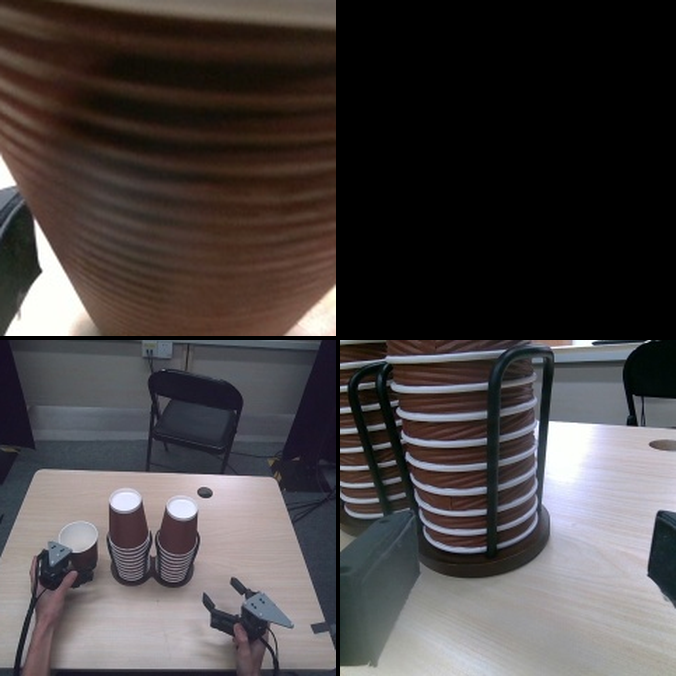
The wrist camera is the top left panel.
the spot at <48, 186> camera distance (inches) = 2
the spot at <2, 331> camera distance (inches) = 3
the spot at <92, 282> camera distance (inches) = 3
